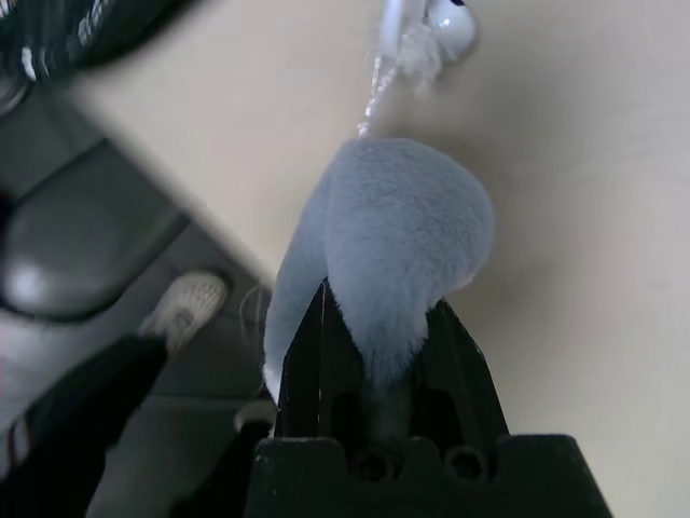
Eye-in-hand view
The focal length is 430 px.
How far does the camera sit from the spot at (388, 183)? 10.9 cm.
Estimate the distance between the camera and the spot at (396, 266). 10.1 cm.
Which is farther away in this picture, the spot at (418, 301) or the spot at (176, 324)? The spot at (176, 324).
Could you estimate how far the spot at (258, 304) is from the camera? 118.3 cm.
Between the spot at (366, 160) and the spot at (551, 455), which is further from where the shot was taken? The spot at (366, 160).
